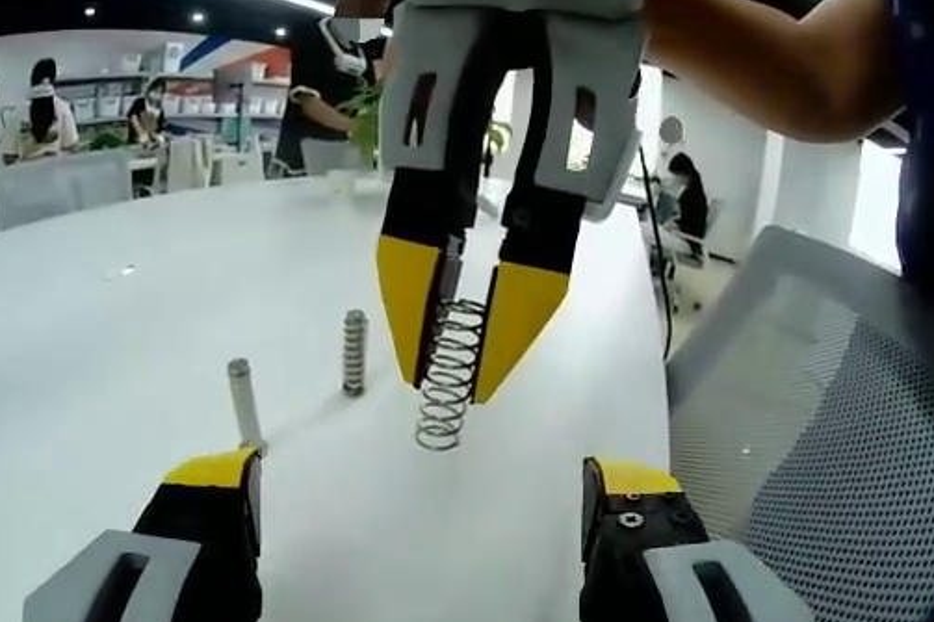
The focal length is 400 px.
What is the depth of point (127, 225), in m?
0.605
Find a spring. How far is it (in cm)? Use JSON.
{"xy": [448, 383], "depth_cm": 12.3}
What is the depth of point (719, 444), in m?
0.206
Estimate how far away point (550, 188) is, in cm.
10.5
